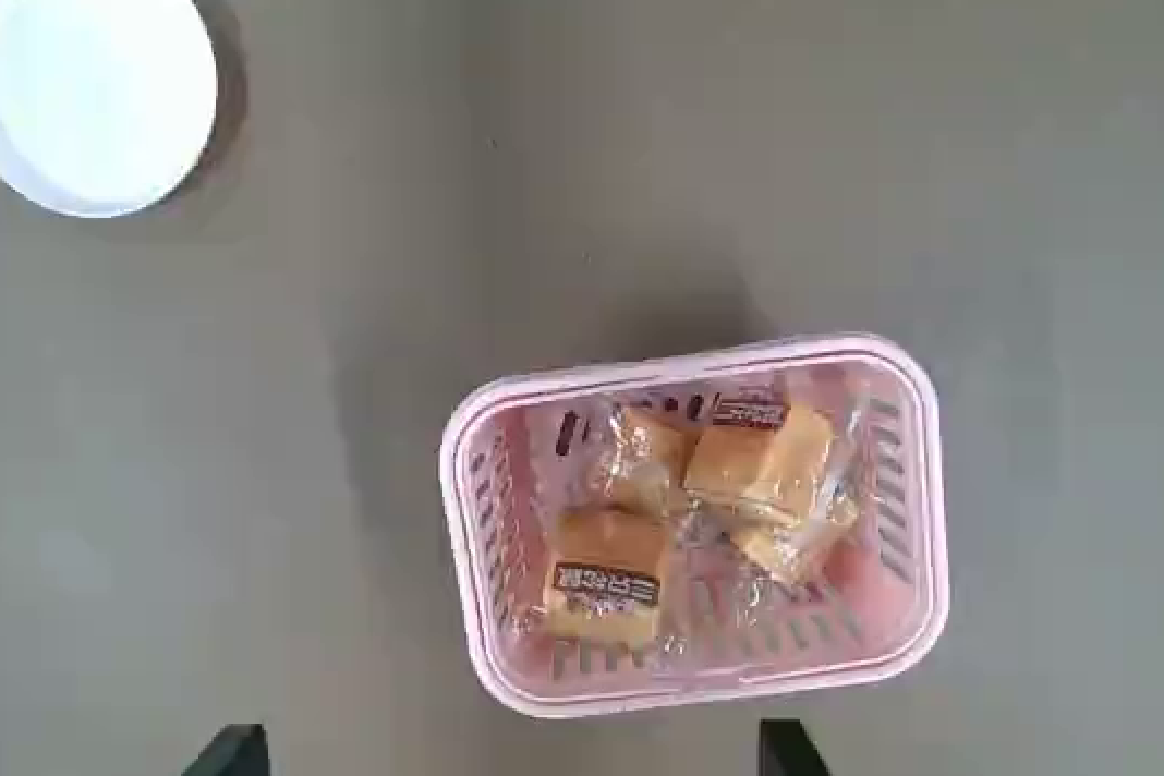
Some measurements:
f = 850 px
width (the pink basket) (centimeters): 27.3
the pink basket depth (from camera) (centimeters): 47.3
